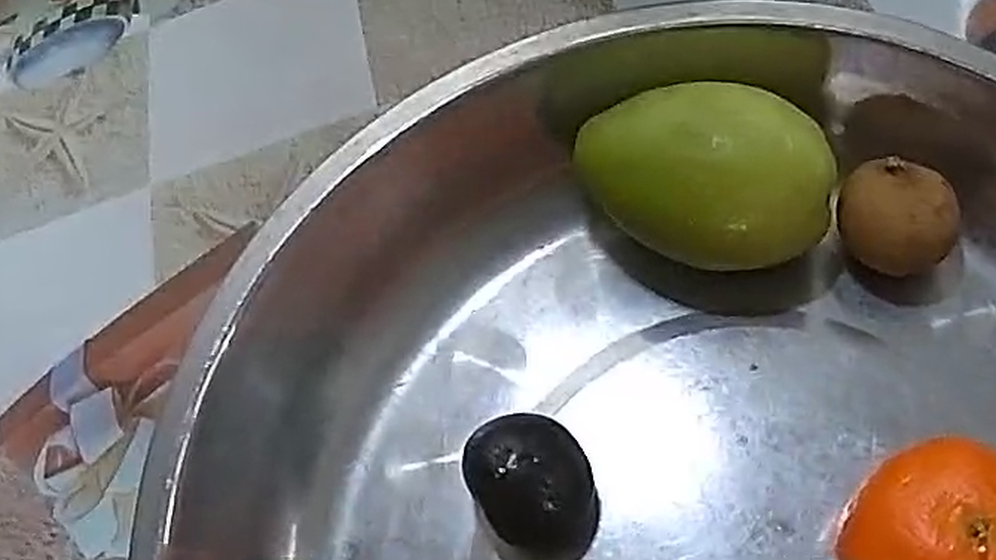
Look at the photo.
The green fruit at pixel (x=717, y=176) is approximately 5.3 centimeters in width.
